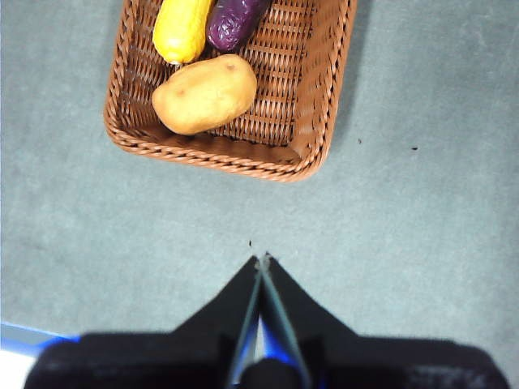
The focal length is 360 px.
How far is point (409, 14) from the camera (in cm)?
36.7
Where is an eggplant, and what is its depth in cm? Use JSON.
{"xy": [233, 22], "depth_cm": 32.2}
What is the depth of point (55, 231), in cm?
37.7
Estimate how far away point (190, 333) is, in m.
0.075
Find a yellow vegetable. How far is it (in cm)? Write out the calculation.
Position in the image: (209, 92)
Edge pixels: (155, 110), (256, 79)
Span in pixels = sqrt((256 - 155)^2 + (110 - 79)^2) = 106 px
Physical span: about 9.2 cm
Depth = focal length * physical span / span in pixels = 360 * 9.2 / 106 = 31.2 cm
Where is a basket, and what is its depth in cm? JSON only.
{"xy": [296, 52], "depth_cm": 36.1}
